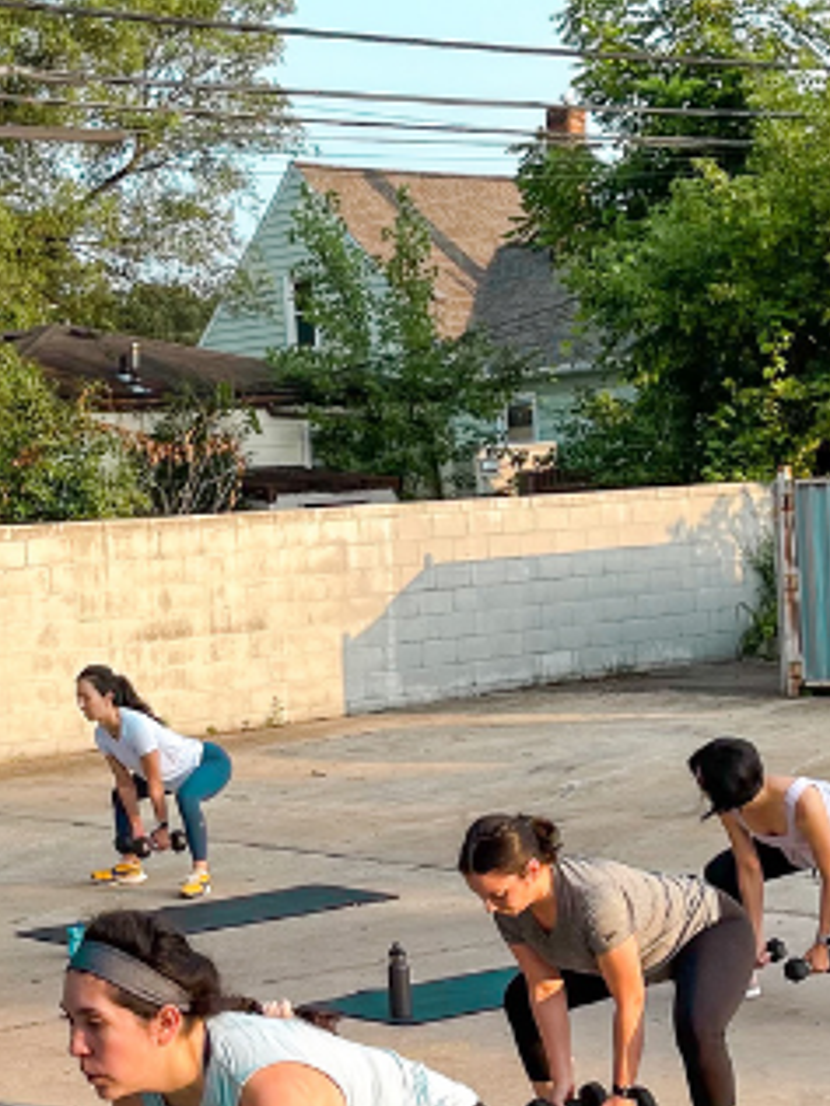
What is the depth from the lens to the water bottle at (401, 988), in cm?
944.5
